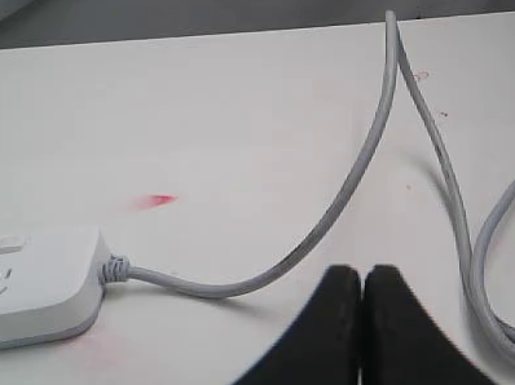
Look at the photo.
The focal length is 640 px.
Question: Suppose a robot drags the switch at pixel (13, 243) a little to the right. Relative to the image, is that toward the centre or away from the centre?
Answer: toward the centre

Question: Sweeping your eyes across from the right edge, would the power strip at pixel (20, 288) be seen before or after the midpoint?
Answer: after

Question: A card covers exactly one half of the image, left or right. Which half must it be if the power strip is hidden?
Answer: left

